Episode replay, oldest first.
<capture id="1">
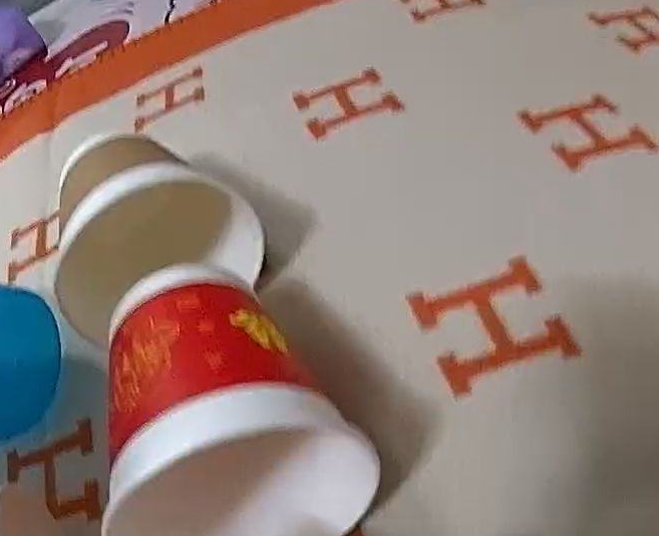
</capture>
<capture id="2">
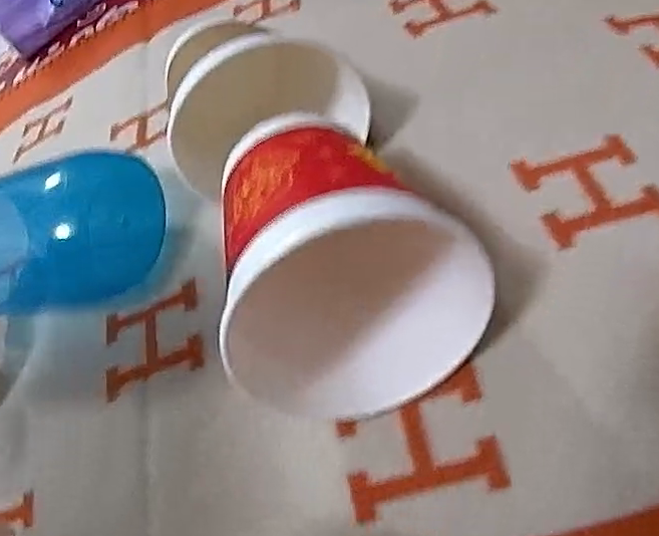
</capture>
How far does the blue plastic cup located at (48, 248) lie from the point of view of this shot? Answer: ~0.223 metres
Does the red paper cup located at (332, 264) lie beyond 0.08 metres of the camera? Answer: yes
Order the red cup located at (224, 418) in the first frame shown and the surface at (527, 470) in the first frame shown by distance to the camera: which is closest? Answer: the red cup located at (224, 418) in the first frame shown
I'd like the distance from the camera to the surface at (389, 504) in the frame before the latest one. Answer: ~0.169 metres
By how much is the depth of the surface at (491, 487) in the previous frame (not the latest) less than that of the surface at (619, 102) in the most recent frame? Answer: 0.055 metres
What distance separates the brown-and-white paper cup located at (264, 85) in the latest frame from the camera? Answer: ~0.212 metres
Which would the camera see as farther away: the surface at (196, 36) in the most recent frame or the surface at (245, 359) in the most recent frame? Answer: the surface at (196, 36) in the most recent frame
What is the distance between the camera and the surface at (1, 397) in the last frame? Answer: ~0.248 metres
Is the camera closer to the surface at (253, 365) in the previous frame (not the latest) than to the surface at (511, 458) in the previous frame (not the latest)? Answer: yes
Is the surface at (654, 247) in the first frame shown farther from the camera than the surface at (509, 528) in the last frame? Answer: yes
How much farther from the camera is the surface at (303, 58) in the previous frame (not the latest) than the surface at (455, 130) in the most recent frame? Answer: 0.100 metres
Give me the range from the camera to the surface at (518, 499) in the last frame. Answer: ~0.149 metres
